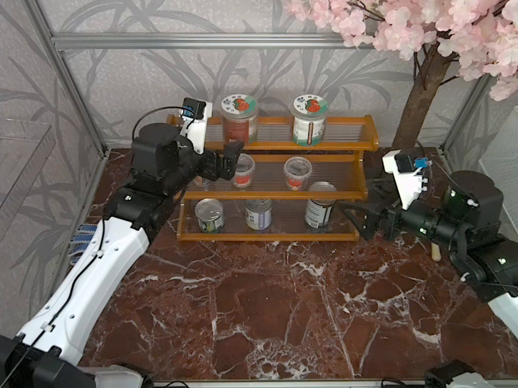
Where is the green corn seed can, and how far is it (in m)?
(208, 211), 0.974 m
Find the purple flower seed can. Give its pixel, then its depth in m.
(258, 212), 0.957 m
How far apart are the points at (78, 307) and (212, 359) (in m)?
0.471
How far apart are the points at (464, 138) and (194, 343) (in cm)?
102.9
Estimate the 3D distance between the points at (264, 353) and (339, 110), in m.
0.747
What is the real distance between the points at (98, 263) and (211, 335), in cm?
46.8
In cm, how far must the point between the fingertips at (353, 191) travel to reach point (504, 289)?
27.7
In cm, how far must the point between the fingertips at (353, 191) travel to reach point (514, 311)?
29.7
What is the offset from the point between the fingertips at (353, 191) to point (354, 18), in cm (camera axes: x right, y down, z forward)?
-1.3, -29.5, -5.7
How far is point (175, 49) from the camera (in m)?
1.009
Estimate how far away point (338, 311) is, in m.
0.880
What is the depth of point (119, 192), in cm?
54.2
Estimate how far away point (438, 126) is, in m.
1.216
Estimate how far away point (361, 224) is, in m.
0.619
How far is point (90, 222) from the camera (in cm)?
104.1
